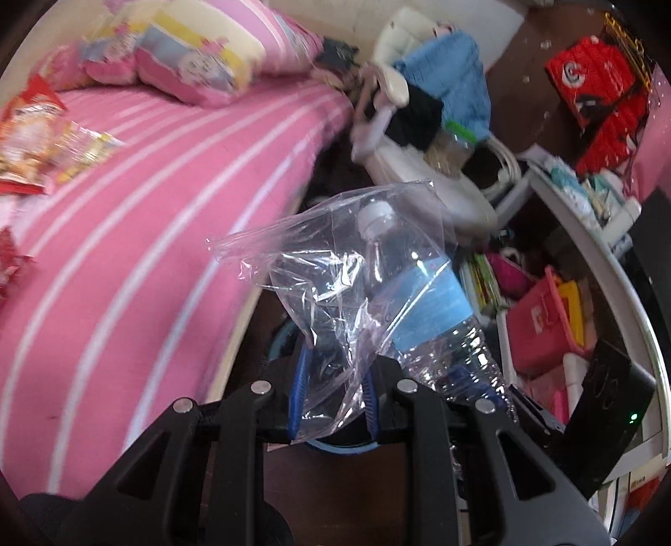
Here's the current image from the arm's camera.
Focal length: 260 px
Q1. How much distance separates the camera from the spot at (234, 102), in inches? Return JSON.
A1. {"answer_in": 18.5}

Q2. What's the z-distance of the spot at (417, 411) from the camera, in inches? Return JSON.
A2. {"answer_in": 2.5}

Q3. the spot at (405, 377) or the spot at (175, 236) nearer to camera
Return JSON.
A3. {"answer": "spot at (405, 377)"}

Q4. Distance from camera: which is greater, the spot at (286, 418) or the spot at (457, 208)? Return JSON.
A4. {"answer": "spot at (457, 208)"}

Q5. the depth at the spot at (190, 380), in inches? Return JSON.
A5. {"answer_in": 8.4}

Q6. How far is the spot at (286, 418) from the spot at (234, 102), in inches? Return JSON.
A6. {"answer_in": 25.0}

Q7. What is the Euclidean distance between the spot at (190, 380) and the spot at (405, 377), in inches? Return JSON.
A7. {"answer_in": 8.8}

